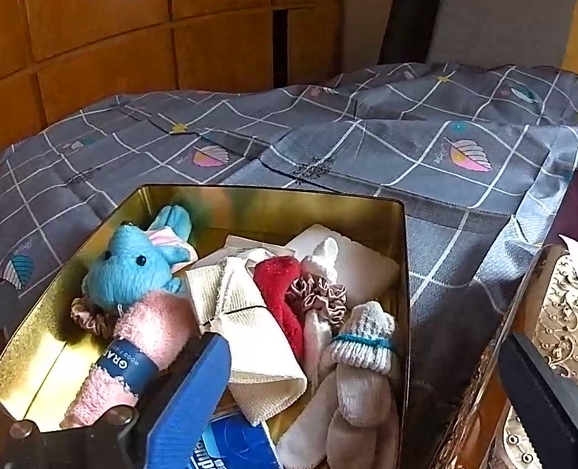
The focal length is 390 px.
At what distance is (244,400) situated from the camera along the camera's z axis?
20.4 cm

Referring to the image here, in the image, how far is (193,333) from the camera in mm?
257

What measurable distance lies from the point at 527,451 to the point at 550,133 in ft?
1.805

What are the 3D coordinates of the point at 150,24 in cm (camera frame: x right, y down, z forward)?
(-39.1, -54.0, 85.6)

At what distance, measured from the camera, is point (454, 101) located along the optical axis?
631 mm

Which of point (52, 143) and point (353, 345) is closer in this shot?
point (353, 345)

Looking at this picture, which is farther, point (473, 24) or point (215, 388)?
point (473, 24)

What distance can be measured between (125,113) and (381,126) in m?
0.578

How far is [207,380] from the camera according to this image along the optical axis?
99 millimetres

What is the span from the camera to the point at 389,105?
2.089ft

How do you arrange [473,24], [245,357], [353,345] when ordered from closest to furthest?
[245,357], [353,345], [473,24]

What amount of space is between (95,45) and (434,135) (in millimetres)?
812

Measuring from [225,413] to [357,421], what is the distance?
78mm

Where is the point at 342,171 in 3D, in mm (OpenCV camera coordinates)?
(69, -82, 492)

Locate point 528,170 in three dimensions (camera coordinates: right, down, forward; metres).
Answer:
(0.344, -0.095, 0.474)

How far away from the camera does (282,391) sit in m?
0.197

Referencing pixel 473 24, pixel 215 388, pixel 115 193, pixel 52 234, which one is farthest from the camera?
pixel 473 24

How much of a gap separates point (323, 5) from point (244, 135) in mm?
1021

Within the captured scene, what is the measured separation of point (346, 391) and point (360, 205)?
0.609ft

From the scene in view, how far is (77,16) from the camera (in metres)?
0.700

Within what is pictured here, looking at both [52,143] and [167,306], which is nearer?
[167,306]

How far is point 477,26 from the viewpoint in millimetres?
835

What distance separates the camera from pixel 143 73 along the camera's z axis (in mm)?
917
